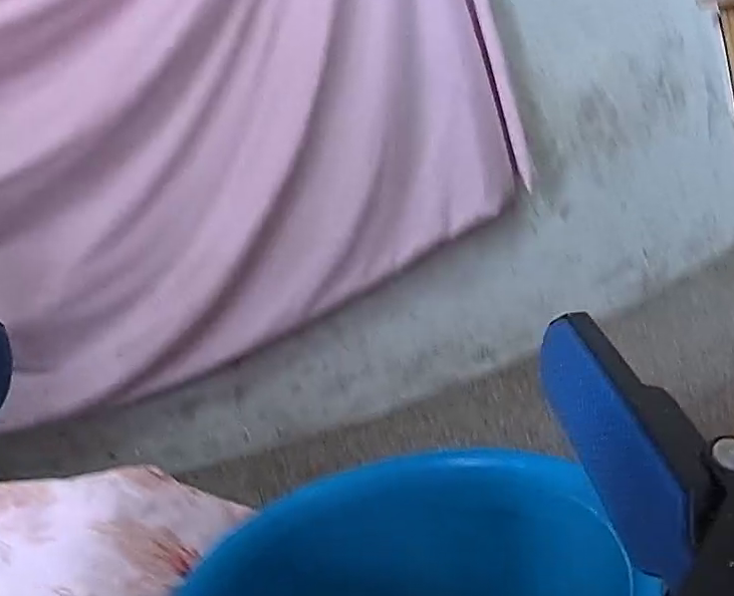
Which of the two, pixel (223, 48) or pixel (490, 389), is further from the camera?
1) pixel (490, 389) 2) pixel (223, 48)
1) pixel (490, 389)
nearer the camera? pixel (136, 37) or pixel (255, 495)
1) pixel (136, 37) 2) pixel (255, 495)
1) pixel (136, 37)
Determine the distance from pixel (255, 495) to pixel (136, 37).
1) 882mm 2) 6259mm 3) 3257mm 4) 1695mm
1) 882mm
What is the true 3D distance from pixel (223, 48) to pixel (203, 272)?
1) 404mm 2) 261mm 3) 627mm
1) 404mm
Has pixel (146, 206) got more than 2000mm of space between it and the camera?
1) Yes 2) No
2) No
How much distance separates the camera from pixel (260, 143)?
1) 287mm 2) 150mm 3) 1052mm 4) 550mm
3) 1052mm
What depth would a depth sensor at the camera report for pixel (203, 272)?
1) 1072mm 2) 511mm
1) 1072mm
How far does pixel (490, 389) sit from pixel (260, 143)?
1) 188mm 2) 711mm 3) 366mm 4) 1381mm
2) 711mm
